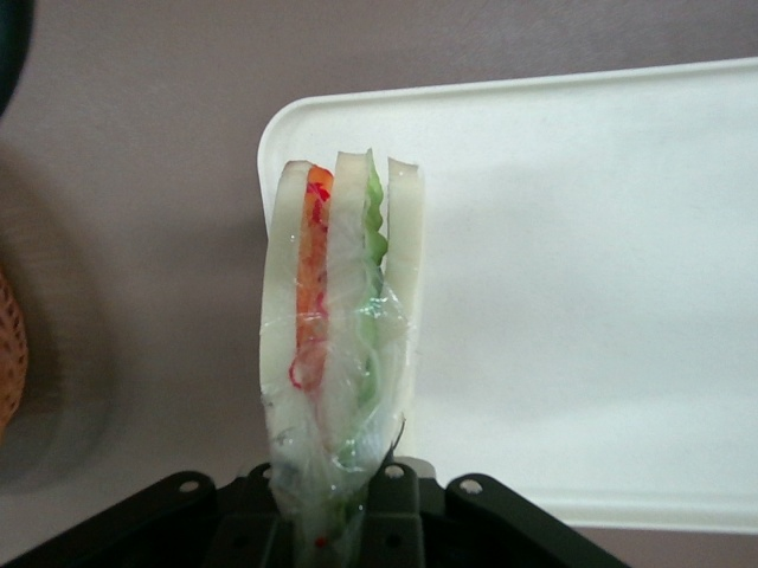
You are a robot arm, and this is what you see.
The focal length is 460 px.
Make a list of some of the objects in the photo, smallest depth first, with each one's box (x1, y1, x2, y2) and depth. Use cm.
- white rectangular tray: [258, 59, 758, 532]; 26.6 cm
- orange woven basket: [0, 271, 28, 439]; 27.7 cm

